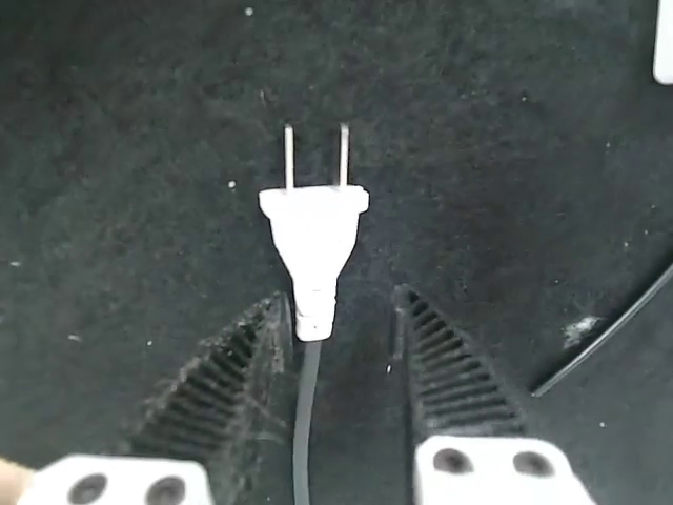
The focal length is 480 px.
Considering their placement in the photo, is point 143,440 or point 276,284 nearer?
point 143,440

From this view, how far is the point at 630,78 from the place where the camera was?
0.125 metres

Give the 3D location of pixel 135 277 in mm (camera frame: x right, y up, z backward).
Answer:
(-47, -7, -115)

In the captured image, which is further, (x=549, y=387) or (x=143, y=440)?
(x=549, y=387)

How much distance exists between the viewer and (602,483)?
18.4 cm

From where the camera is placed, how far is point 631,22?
0.120 meters

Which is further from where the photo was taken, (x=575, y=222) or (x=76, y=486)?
(x=575, y=222)

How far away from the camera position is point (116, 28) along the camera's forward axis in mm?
96

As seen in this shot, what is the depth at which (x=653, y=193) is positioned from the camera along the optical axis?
0.140 metres

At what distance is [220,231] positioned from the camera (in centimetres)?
11.5

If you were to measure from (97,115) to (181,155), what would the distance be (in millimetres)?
18

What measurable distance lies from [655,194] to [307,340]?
0.110 meters

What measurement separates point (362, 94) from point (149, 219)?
0.057 metres

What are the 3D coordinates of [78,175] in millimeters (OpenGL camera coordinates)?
(-55, 15, -104)

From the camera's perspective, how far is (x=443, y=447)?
0.255 feet

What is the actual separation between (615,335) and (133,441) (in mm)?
147

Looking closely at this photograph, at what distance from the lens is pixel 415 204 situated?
124mm

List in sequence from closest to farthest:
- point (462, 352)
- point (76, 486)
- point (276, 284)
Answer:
1. point (76, 486)
2. point (462, 352)
3. point (276, 284)

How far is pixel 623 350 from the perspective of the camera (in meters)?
0.160

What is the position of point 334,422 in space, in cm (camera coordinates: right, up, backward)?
(0.1, -5.3, -14.4)

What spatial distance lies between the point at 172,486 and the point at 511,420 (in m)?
0.058

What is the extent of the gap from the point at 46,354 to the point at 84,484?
5.5cm

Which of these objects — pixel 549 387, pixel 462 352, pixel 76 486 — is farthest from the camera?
pixel 549 387
